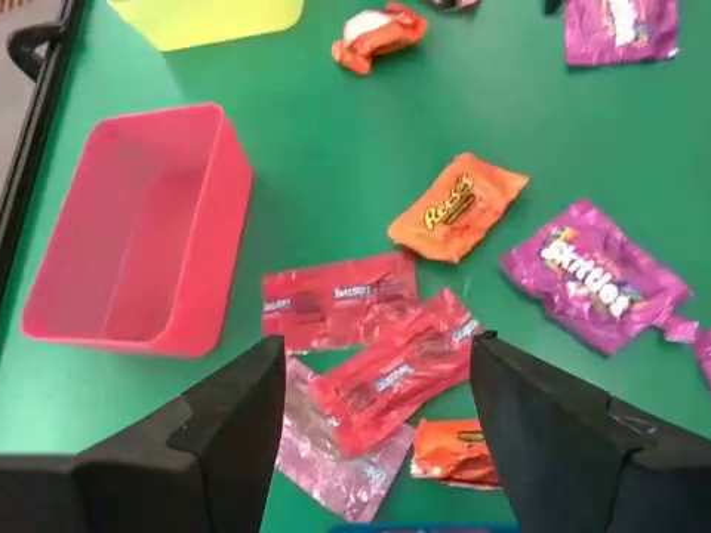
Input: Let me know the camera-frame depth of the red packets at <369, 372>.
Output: About 29.9 cm
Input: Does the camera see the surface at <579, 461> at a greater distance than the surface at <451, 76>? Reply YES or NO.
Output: NO
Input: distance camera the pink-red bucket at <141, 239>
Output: About 40.2 cm
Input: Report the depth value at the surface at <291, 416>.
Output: About 30.1 cm
